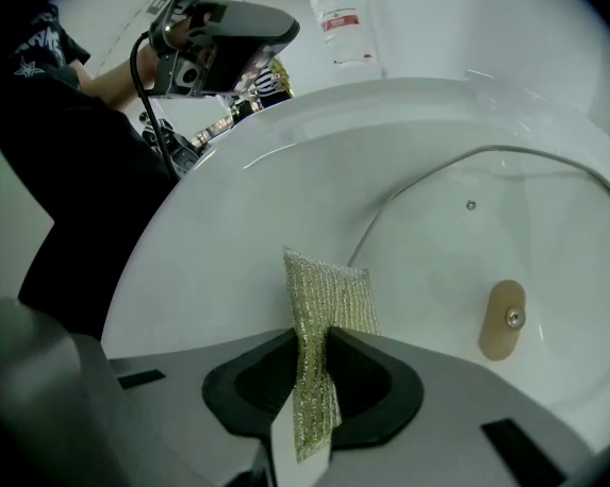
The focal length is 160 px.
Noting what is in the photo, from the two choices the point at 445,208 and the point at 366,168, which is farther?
the point at 366,168

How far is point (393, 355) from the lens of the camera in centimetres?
6.0

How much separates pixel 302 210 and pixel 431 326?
0.625 feet

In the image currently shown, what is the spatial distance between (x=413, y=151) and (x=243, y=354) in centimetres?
22.5

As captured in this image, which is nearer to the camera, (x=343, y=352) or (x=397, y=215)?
(x=343, y=352)

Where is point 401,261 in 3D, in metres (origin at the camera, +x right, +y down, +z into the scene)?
(0.097, 0.017, 0.144)

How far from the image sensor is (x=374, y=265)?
0.153 meters

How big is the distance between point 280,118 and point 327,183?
183 mm

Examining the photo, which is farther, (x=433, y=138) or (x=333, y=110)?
(x=333, y=110)

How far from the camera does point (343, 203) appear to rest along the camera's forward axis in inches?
7.08

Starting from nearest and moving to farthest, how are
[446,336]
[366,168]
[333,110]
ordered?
[446,336]
[366,168]
[333,110]

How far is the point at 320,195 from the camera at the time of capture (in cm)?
19.1

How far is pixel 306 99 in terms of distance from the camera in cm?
23.8

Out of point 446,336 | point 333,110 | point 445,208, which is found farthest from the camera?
point 333,110

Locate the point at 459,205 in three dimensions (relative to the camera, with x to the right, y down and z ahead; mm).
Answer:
(153, -39, 119)

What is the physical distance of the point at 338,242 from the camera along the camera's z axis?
17.4 centimetres

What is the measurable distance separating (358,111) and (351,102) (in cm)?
3.1

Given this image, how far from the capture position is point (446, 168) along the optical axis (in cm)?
12.4

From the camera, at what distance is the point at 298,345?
0.093 meters

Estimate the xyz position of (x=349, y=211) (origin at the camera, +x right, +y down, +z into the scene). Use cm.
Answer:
(5.0, -3.7, 17.6)

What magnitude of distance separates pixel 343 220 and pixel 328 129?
0.500 feet

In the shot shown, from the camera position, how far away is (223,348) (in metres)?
0.068

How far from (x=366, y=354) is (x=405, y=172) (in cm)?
17.5
